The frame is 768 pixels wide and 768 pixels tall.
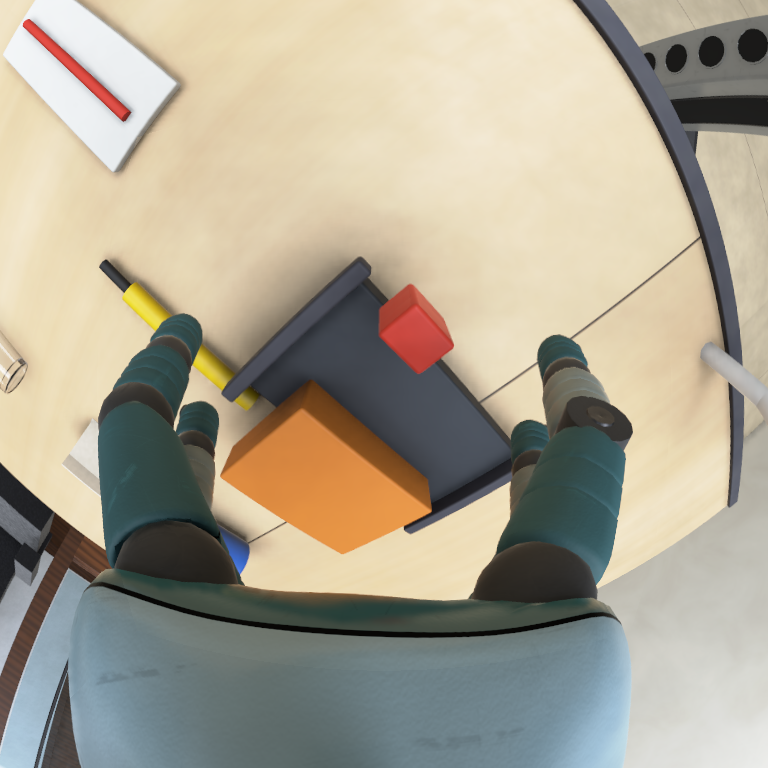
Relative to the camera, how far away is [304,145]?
16.8 centimetres

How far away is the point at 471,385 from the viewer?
9.92 inches

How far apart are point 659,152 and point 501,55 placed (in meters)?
0.121

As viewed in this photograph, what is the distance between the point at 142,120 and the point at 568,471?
0.260 metres

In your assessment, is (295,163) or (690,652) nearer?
(295,163)

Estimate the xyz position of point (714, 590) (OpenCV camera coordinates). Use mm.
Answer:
(1654, 1033, 1073)

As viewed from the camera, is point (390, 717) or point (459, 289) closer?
point (390, 717)

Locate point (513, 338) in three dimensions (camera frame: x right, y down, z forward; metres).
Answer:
(0.087, -0.030, 0.232)

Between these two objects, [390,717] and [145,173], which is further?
[145,173]

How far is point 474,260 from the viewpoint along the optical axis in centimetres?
20.5

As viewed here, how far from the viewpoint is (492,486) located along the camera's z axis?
0.843 ft

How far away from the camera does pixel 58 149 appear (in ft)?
0.476

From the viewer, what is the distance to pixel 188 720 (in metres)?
0.019

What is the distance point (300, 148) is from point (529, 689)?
0.223 meters

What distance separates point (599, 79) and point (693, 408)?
301 millimetres

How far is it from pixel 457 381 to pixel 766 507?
2.242 metres

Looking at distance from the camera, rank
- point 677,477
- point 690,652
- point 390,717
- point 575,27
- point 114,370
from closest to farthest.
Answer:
point 390,717 < point 575,27 < point 114,370 < point 677,477 < point 690,652

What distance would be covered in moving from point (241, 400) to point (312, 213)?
0.435ft

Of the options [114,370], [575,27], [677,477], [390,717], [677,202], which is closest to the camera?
[390,717]

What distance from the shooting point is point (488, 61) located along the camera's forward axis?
14.0cm

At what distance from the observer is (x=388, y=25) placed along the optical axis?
5.09 inches

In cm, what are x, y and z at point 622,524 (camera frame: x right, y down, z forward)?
(29.6, 17.4, 36.2)

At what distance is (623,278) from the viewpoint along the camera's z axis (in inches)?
8.13
